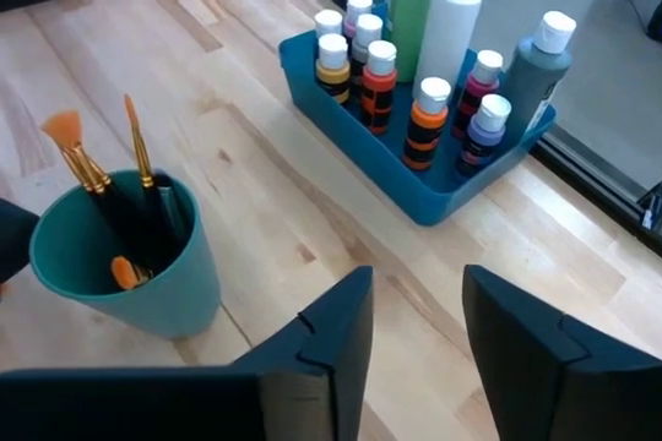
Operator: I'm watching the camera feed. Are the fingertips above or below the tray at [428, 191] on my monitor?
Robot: Below
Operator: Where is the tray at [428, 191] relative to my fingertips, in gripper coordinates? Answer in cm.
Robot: Right: 2 centimetres, down: 4 centimetres and forward: 23 centimetres
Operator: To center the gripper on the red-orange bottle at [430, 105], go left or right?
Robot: Right
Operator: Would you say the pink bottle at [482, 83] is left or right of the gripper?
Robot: Right
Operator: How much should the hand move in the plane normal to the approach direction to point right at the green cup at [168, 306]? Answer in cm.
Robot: Left: 15 centimetres and down: 8 centimetres
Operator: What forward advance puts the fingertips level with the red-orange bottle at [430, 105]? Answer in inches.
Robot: Roughly 11 inches
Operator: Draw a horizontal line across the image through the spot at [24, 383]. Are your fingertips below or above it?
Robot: Above
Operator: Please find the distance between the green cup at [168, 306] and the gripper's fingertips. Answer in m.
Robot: Roughly 0.20 metres
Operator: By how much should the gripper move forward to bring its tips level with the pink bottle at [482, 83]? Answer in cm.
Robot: Roughly 33 centimetres
